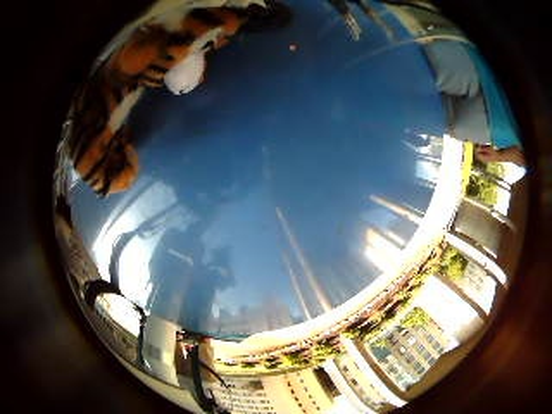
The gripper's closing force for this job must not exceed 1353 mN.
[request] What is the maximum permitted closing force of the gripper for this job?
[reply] 1353 mN.
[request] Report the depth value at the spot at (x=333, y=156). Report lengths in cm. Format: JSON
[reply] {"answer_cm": 11.5}
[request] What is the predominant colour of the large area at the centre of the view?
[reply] Blue.
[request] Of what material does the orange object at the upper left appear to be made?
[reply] It appears to be made of soft, plush fabric.
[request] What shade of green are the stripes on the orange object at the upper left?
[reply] They are black, not green.
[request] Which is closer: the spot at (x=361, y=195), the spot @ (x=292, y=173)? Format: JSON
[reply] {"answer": "spot @ (x=292, y=173)"}
